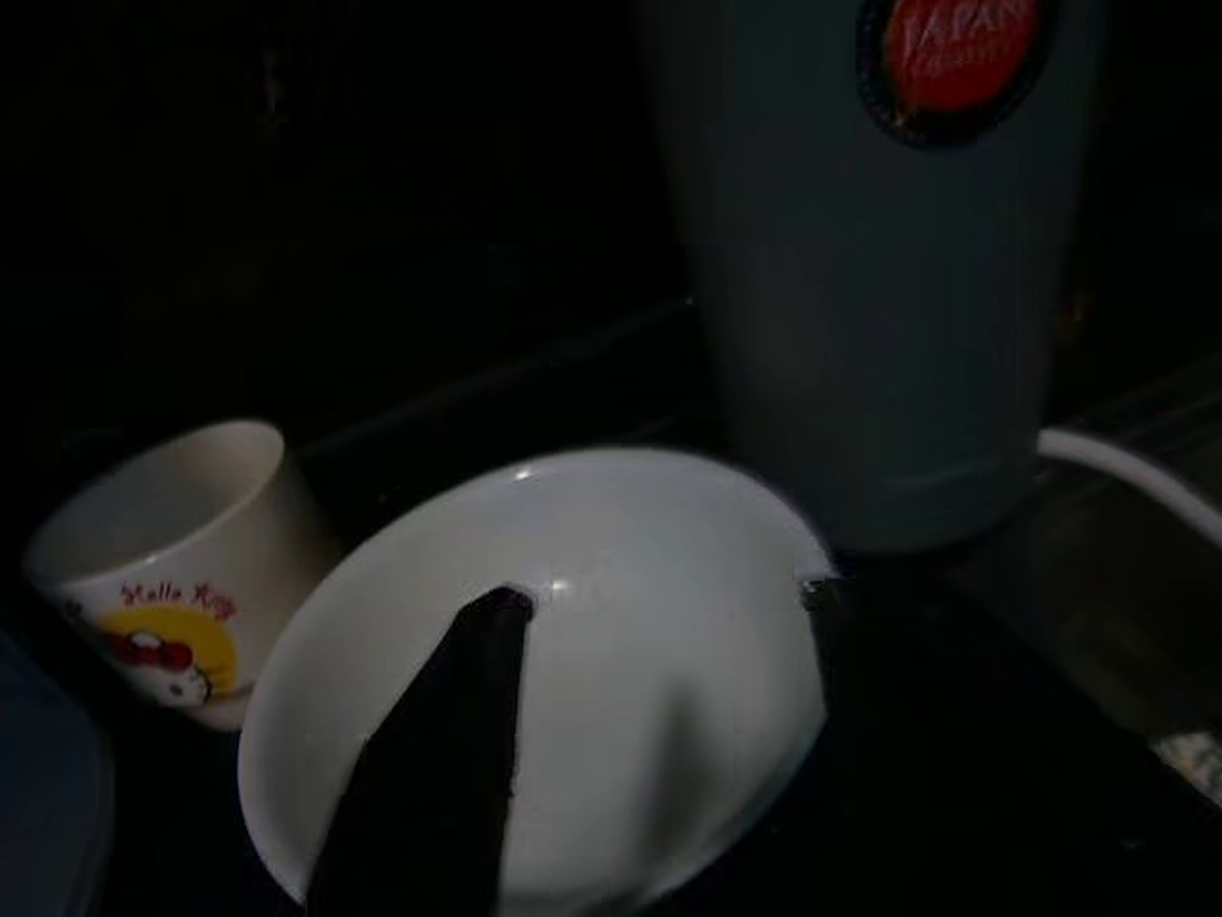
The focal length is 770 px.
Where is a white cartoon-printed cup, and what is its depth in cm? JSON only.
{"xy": [184, 558], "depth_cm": 21.8}
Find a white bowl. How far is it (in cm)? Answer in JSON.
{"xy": [673, 696], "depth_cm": 21.8}
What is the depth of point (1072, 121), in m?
0.184
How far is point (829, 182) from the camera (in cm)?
18.9
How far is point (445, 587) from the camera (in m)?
0.241
